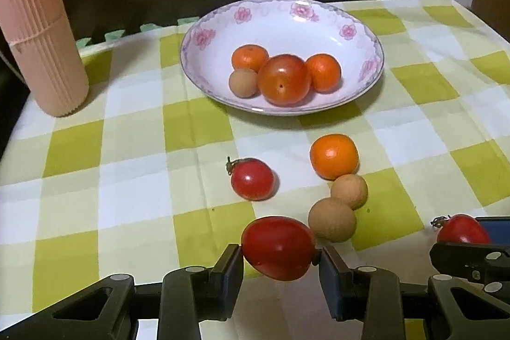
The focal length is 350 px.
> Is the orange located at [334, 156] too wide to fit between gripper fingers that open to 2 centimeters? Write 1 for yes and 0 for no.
1
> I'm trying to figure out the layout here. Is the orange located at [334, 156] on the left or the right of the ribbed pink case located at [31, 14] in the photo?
Right.
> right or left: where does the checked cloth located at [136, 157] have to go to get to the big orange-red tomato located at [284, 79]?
Right.
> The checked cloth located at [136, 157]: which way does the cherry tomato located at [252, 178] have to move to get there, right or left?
Left.
